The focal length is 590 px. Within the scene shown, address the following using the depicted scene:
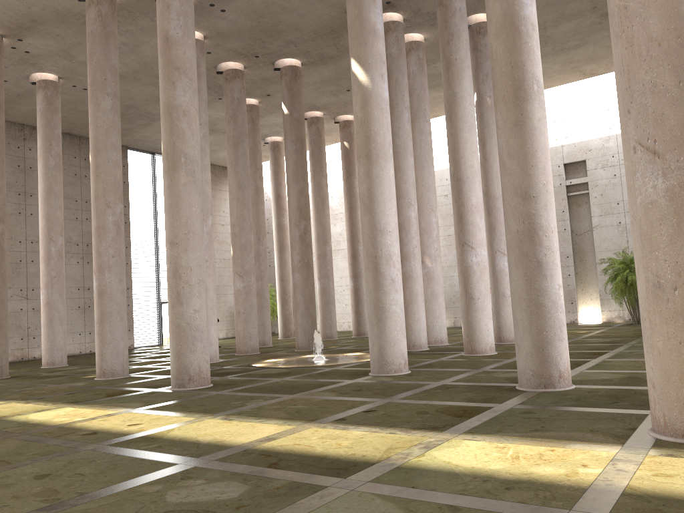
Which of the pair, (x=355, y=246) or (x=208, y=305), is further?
(x=355, y=246)

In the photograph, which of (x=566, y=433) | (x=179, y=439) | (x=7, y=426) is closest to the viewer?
(x=566, y=433)

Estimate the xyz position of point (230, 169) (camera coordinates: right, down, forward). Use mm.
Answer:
(-4016, -3105, 21261)

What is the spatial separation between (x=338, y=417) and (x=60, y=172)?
1768 cm

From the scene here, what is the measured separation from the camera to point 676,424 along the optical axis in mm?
5605

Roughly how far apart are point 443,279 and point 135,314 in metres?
16.0

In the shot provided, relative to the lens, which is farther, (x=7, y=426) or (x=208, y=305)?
(x=208, y=305)

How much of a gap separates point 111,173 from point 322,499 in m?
13.2

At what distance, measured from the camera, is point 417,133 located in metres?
19.9

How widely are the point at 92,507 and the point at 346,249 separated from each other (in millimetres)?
29697

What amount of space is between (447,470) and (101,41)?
15032 millimetres

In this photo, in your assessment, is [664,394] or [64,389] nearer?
[664,394]

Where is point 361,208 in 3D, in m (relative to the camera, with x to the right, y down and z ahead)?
(0.42, -1.04, 12.68)

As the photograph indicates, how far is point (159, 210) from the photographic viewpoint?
32578mm

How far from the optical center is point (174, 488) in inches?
201

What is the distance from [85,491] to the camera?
5.17 metres

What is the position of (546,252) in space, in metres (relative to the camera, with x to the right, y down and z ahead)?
(3.15, -0.06, 9.12)

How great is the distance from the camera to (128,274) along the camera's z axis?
99.1ft

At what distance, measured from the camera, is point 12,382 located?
52.2 ft

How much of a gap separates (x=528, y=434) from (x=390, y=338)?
238 inches

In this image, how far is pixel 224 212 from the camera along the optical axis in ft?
119

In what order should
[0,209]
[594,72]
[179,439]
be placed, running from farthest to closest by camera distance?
1. [594,72]
2. [0,209]
3. [179,439]

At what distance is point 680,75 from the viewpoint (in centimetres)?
572
